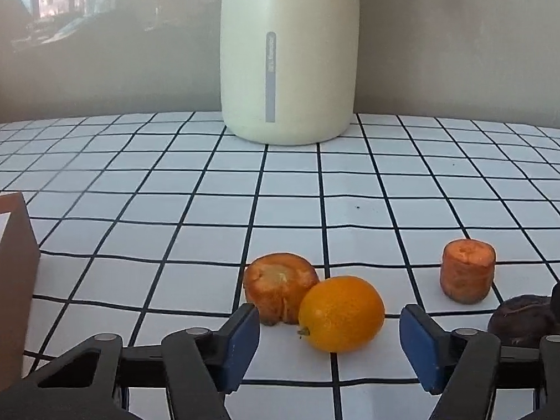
**If rows were numbered upward starting from the bottom edge, which of the smooth orange located at (x=344, y=311) or the cream thermos jug would be in a higher-numbered row?**
the cream thermos jug

**Someone says the cream thermos jug is farther from the camera than the smooth orange located at (x=344, y=311). Are they right?**
yes

**Does the cream thermos jug fail to be nearer the lens than the smooth orange located at (x=344, y=311)?**
yes

